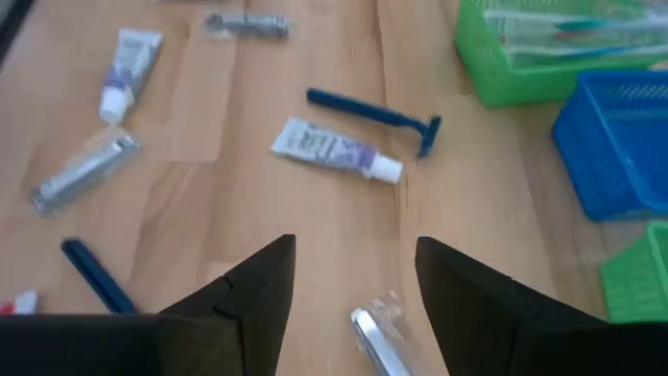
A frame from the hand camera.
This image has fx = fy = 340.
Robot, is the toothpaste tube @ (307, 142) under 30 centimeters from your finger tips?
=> Yes.
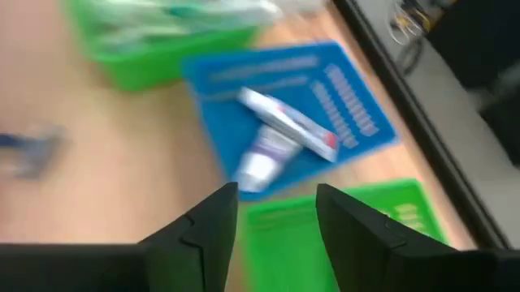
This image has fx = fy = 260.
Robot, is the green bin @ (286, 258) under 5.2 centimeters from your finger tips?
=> No.
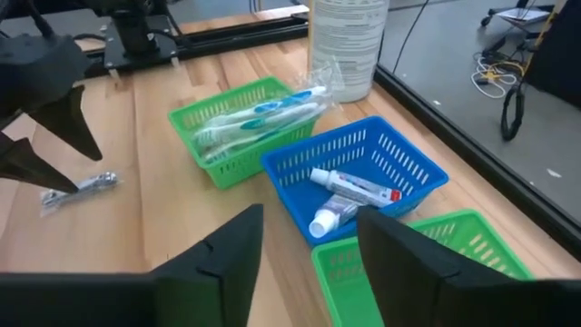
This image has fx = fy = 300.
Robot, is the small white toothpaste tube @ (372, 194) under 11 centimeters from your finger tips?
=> No.
